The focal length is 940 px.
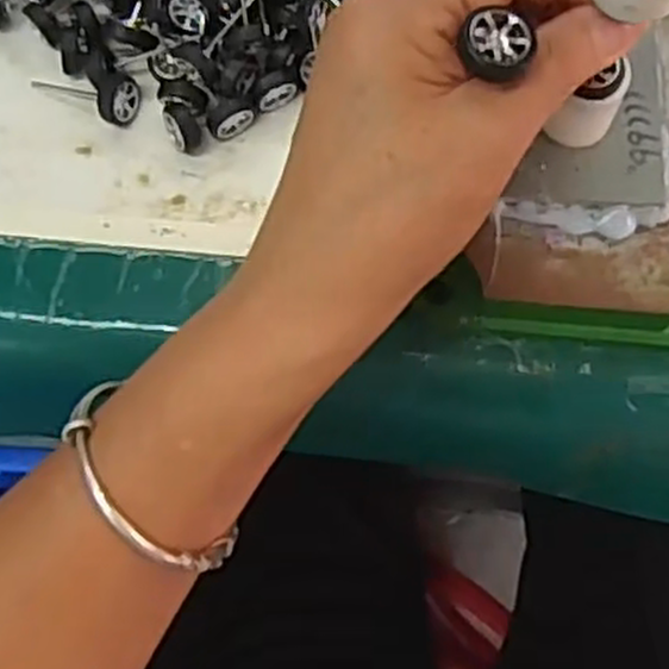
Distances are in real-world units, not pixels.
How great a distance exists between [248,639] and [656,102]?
0.342m

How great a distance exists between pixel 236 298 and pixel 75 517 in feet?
0.232

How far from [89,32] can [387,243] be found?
191 mm

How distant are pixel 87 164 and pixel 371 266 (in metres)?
0.177

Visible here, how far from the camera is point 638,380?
13.41 inches

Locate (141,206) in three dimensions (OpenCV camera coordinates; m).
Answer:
(-0.075, -0.051, 0.364)

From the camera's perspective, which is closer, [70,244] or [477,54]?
[477,54]

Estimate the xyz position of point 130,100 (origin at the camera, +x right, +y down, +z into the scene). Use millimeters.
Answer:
(-82, -95, 369)

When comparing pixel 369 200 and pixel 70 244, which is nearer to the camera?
pixel 369 200

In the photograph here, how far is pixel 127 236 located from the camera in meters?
0.361

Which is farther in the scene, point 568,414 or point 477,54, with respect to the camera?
point 568,414

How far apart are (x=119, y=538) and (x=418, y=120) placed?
13.5cm

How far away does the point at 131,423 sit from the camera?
0.264 meters

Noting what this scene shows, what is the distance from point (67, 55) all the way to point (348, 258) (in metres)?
0.191

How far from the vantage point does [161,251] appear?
0.358 meters

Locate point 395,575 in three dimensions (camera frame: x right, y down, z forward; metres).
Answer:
(0.035, 0.130, 0.555)

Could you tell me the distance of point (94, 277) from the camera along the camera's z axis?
36.0 centimetres

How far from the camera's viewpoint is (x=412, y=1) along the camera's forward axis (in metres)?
0.233

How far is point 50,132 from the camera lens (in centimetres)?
37.6

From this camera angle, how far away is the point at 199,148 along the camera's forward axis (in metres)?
0.368

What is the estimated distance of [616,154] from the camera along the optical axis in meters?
0.316
